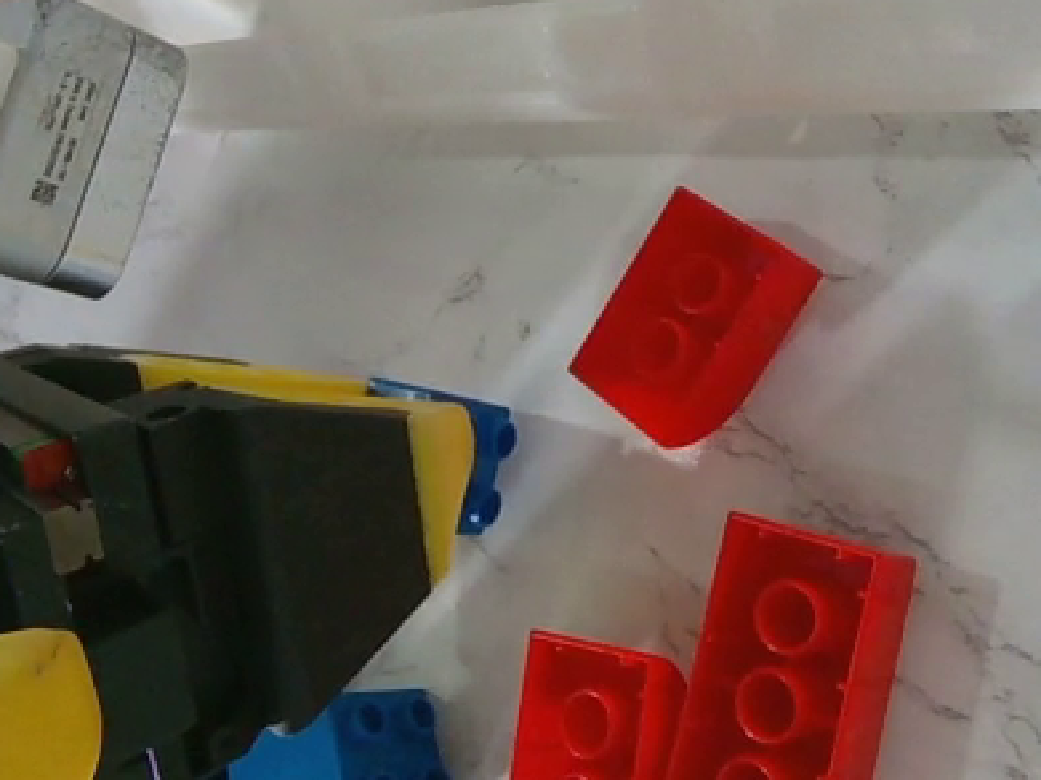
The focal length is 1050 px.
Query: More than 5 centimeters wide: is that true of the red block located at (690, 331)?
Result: no
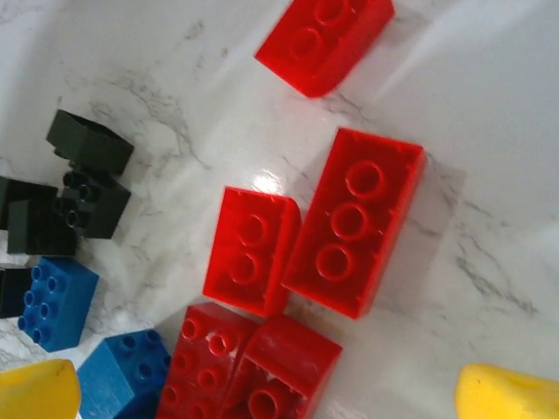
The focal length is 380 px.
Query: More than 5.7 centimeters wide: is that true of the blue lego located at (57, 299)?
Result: no
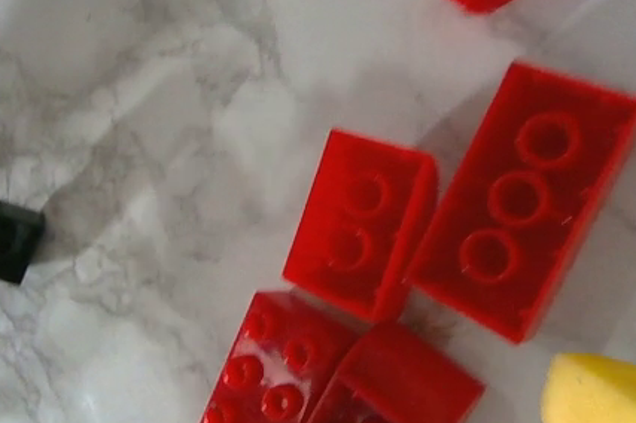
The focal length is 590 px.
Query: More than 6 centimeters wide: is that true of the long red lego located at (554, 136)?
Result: no
